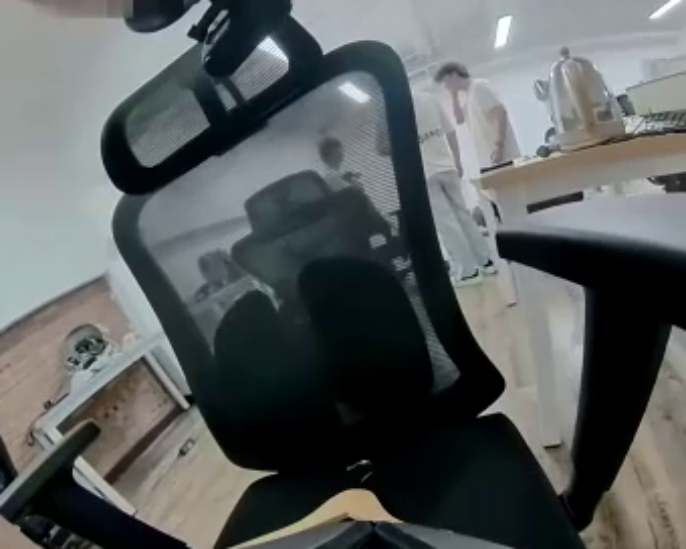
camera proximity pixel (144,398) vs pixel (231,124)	Pixel (231,124).
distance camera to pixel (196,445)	176.3 cm.
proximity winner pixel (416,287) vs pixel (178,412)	Pixel (416,287).
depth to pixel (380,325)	39.6 cm.
